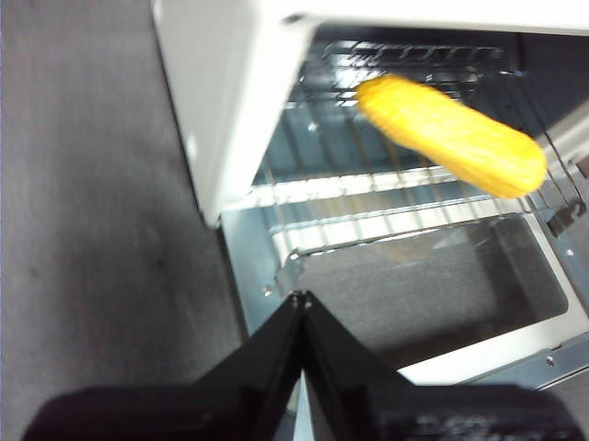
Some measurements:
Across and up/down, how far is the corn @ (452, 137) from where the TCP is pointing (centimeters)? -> 8.3 cm to the right / 3.3 cm up
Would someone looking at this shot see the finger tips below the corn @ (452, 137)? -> yes
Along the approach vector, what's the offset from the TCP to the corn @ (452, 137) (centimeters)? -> 13.1 cm
